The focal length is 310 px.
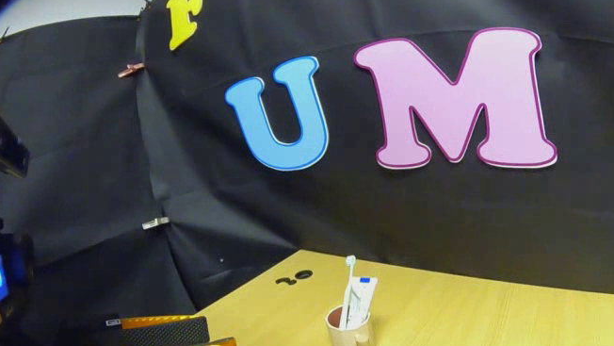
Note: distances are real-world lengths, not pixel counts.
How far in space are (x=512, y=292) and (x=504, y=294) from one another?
26 mm

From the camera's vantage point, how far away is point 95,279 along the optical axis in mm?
911

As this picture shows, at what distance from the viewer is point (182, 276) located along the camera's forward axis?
44.13 inches

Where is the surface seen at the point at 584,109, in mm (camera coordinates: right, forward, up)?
(490, 373, 178)

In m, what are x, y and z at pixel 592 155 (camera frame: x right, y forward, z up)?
(0.528, 0.384, 0.084)

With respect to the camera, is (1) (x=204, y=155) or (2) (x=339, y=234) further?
(1) (x=204, y=155)

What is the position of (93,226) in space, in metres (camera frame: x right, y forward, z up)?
(-0.789, 0.892, -0.160)

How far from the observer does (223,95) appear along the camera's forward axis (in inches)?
34.77

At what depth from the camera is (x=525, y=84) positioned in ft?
1.427

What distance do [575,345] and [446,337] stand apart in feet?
0.915

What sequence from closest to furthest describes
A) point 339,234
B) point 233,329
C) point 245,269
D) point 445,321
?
point 445,321, point 233,329, point 339,234, point 245,269

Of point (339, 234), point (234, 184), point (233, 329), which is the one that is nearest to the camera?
point (233, 329)

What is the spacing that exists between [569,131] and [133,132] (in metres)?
1.364

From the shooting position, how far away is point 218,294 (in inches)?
45.02

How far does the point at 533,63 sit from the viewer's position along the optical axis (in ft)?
1.344

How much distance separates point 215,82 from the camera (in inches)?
34.79

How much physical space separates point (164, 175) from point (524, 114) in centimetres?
119.9

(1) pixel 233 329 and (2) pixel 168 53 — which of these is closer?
(1) pixel 233 329

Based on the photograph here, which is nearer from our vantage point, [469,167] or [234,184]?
[469,167]

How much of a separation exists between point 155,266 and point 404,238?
3.070 ft

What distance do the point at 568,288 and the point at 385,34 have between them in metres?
0.786

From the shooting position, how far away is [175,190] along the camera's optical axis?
1144mm

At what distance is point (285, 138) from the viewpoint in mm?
813
